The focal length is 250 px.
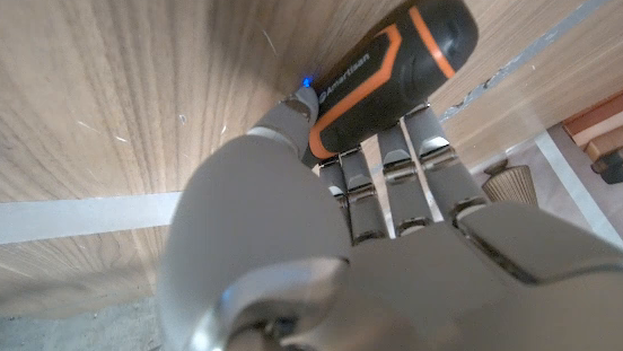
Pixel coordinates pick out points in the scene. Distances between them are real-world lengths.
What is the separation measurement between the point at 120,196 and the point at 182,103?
7.4cm

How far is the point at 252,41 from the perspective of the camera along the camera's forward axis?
0.233 feet

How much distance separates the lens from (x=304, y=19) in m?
0.069

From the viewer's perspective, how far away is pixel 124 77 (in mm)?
72

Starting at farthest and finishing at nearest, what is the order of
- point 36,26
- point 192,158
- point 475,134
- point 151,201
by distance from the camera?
1. point 475,134
2. point 151,201
3. point 192,158
4. point 36,26

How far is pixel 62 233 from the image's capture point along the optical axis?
14.5cm

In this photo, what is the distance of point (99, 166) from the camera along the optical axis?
103 mm

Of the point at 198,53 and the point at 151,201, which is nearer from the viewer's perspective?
the point at 198,53

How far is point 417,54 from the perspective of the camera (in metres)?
0.065

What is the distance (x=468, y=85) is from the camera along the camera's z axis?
0.112 meters

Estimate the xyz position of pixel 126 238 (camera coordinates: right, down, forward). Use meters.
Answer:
(-0.126, 0.040, 0.174)

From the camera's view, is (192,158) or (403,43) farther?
(192,158)

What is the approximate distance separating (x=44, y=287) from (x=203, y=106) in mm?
268

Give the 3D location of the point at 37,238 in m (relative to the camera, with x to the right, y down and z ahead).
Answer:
(-0.155, 0.033, 0.144)

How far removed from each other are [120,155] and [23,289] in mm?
225

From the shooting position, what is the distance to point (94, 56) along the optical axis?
6.6 centimetres

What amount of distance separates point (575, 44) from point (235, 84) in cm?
14.0

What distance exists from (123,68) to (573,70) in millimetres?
188

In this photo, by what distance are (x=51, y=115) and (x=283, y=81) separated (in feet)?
0.235

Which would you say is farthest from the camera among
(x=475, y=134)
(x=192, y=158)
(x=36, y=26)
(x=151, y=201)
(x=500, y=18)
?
(x=475, y=134)

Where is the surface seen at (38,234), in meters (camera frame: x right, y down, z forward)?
(-0.149, 0.030, 0.139)

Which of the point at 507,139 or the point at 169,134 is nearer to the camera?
the point at 169,134

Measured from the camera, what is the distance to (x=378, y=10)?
2.83 inches
